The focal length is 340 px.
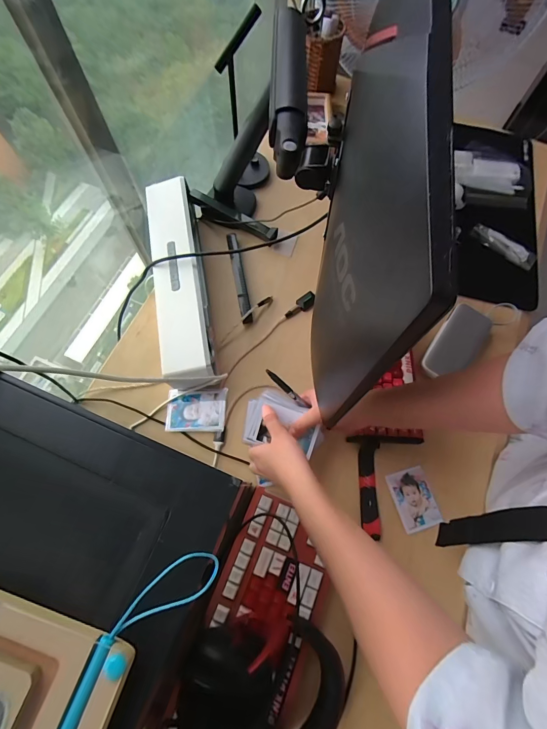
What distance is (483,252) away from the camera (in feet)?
2.28

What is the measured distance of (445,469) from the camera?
546 mm

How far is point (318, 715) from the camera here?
425 mm

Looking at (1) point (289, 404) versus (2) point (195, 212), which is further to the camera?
(2) point (195, 212)

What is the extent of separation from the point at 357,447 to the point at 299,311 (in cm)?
26.4

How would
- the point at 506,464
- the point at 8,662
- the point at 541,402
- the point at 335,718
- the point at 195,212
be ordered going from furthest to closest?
the point at 195,212 → the point at 506,464 → the point at 335,718 → the point at 541,402 → the point at 8,662

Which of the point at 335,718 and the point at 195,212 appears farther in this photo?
the point at 195,212

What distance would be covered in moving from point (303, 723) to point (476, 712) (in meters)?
0.30

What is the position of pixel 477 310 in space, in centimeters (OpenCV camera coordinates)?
(37.3, -9.8, 61.3)

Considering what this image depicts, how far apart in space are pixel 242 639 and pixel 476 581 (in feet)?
0.88

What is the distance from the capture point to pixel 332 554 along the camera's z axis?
331 mm

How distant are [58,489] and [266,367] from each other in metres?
0.42

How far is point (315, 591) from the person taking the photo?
45.9 centimetres

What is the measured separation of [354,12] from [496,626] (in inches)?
44.37

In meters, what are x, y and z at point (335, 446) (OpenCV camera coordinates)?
(0.100, 0.133, 0.543)

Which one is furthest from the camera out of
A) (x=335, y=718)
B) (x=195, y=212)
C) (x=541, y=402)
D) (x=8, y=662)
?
(x=195, y=212)

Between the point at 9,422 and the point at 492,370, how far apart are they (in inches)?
17.97

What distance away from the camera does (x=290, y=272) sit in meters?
0.68

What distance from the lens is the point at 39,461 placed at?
193mm

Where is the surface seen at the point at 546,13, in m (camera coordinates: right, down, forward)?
(0.544, -0.699, 0.667)

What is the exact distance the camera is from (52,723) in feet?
0.49

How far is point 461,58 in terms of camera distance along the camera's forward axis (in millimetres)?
772

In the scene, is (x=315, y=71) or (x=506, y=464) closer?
(x=506, y=464)
